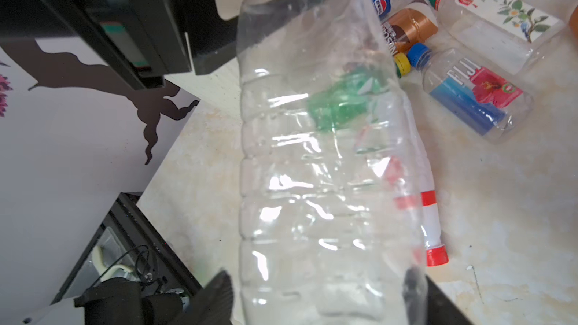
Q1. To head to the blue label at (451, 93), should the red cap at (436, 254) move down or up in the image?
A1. up

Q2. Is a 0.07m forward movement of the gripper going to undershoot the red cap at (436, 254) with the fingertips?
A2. yes

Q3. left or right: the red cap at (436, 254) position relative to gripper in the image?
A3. right

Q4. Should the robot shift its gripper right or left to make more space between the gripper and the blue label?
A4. left

